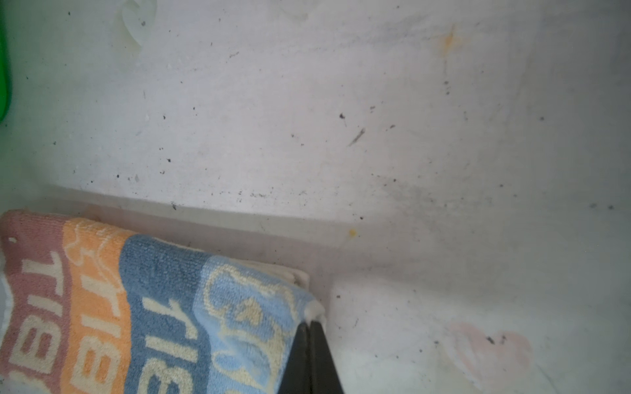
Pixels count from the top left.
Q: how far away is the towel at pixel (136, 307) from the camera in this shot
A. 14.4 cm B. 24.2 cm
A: A
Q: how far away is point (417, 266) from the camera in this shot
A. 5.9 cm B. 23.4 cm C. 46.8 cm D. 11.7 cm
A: D
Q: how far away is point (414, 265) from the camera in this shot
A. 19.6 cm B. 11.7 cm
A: B
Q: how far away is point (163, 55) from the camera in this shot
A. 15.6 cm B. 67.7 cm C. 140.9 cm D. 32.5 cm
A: A
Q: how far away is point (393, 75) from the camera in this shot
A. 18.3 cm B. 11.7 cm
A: B
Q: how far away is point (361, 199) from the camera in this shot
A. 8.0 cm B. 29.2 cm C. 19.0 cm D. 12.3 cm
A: D
